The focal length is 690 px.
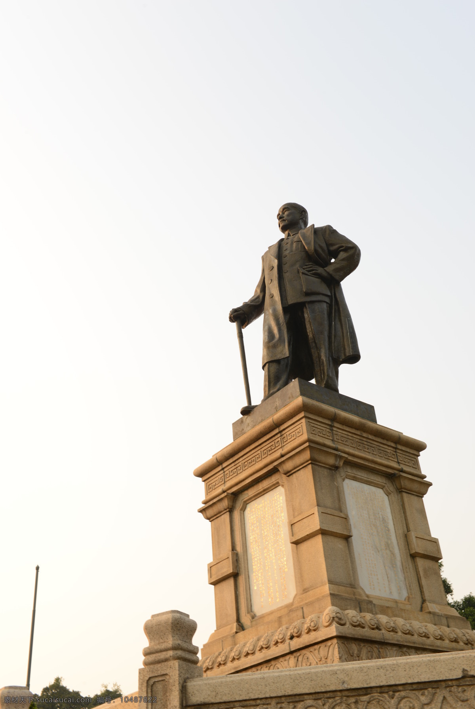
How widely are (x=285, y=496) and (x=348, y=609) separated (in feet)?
5.07

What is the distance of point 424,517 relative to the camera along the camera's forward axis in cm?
838

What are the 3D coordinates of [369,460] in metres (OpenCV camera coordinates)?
(1.56, 1.25, 8.12)

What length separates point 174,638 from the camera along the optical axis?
4.72 metres

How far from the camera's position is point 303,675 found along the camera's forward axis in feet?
14.3

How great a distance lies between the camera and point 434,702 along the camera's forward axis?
13.4 ft

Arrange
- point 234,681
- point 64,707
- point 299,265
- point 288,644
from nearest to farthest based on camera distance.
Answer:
1. point 234,681
2. point 288,644
3. point 299,265
4. point 64,707

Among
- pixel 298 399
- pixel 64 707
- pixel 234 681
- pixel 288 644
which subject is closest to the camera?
pixel 234 681

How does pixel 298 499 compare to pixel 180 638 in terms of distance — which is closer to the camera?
pixel 180 638

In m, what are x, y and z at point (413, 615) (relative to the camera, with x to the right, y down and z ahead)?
(1.88, 2.79, 7.35)

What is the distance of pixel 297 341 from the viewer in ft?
31.1

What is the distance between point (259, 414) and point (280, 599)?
2268 mm

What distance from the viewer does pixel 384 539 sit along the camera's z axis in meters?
7.78

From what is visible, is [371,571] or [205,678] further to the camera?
[371,571]

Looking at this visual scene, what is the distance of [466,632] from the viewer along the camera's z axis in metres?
7.51

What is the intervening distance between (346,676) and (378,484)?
4.08 metres

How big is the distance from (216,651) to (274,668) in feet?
4.69

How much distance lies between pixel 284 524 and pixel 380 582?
119 centimetres

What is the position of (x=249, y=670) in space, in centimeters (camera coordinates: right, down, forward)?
(12, 321, 696)

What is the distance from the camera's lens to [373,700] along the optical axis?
419 cm

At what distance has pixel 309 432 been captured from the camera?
7617 mm

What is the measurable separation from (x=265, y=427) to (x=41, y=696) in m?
36.1

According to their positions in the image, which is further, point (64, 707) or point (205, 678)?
point (64, 707)
